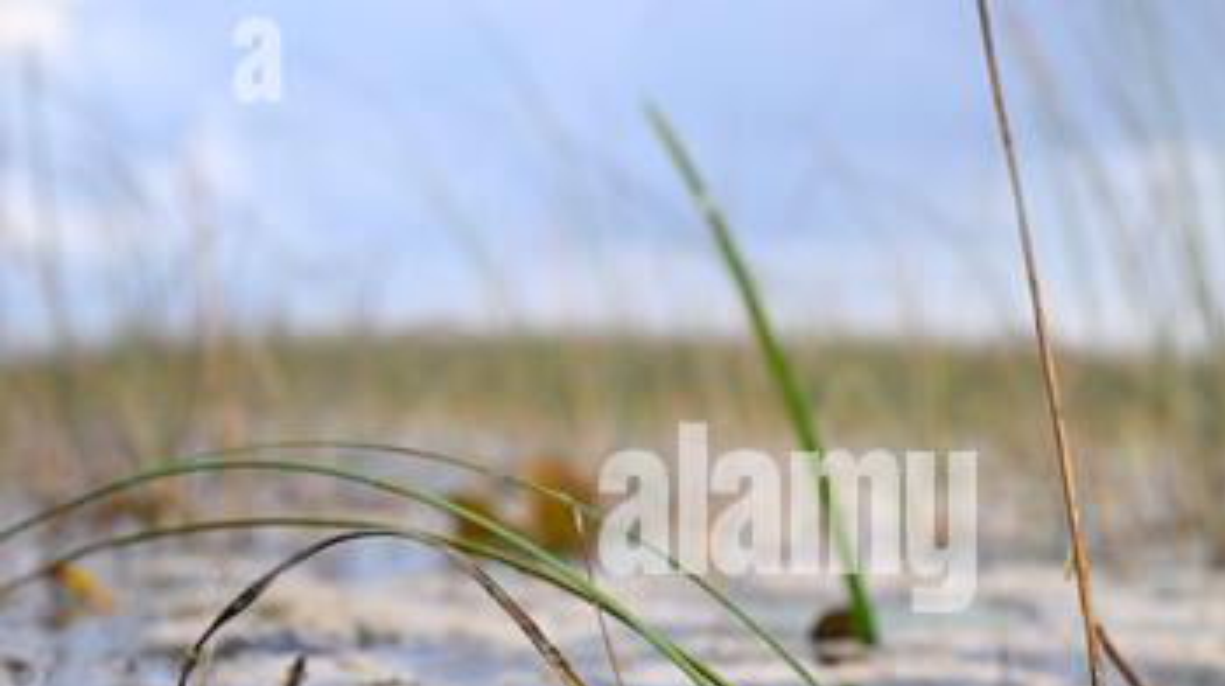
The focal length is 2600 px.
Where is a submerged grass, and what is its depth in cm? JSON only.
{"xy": [778, 372], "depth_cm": 112.8}
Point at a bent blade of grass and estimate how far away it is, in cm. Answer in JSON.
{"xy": [638, 540], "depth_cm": 86.3}
